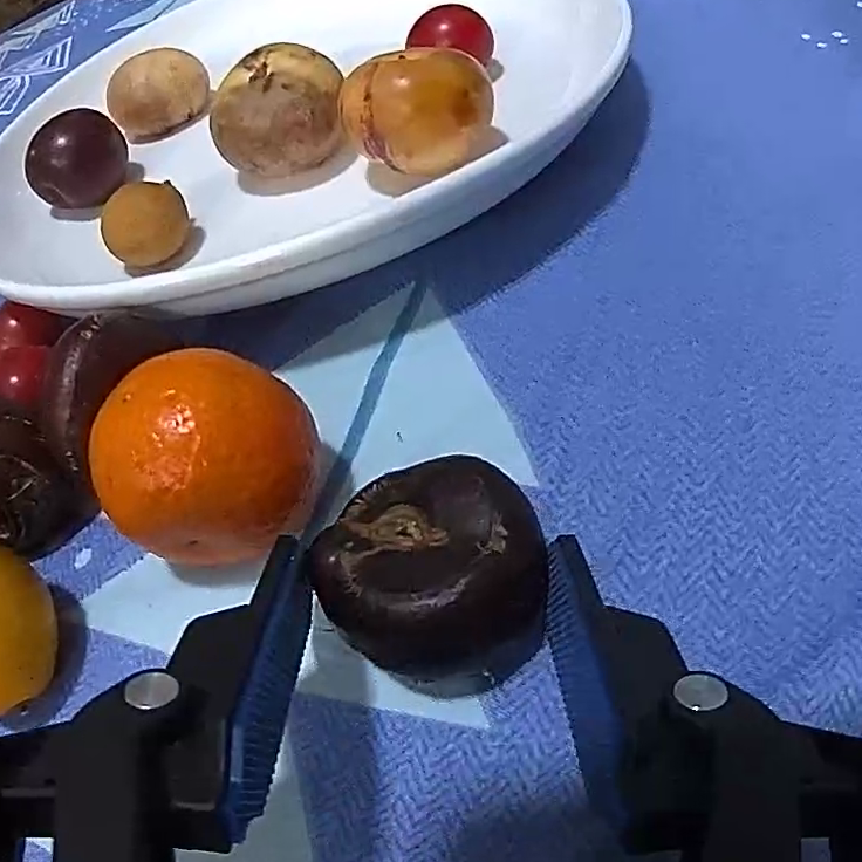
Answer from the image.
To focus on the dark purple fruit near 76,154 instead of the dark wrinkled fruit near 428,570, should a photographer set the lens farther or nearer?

farther

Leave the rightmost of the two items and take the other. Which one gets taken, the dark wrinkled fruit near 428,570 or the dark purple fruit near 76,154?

the dark purple fruit

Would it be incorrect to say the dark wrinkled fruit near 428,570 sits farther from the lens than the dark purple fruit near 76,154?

yes

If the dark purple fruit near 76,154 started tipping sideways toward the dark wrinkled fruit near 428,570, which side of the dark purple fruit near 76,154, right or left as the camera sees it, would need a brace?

right

